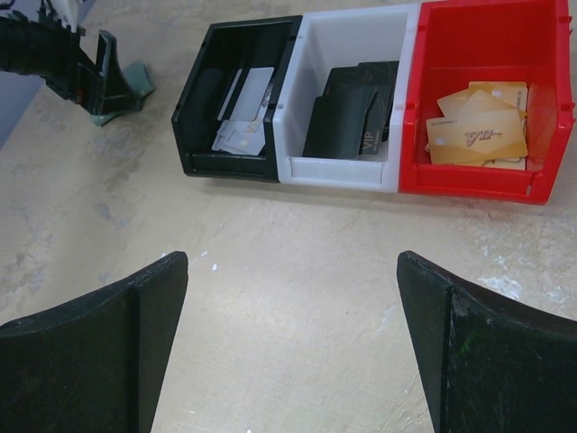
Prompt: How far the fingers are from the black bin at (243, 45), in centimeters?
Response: 37.3 centimetres

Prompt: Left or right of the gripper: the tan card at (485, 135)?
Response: right

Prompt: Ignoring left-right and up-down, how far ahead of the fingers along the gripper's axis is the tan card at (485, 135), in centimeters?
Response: 19.8 centimetres

